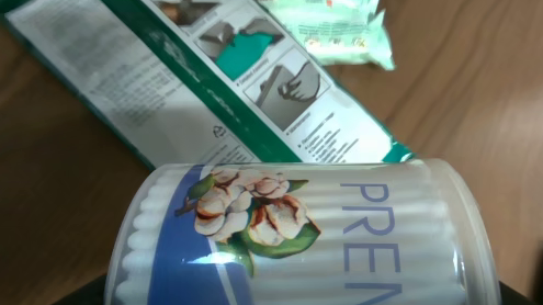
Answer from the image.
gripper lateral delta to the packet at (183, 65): Left 7 centimeters.
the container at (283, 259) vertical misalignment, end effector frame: Up 2 centimeters.
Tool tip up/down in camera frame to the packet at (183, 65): Up.
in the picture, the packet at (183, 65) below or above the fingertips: Above.
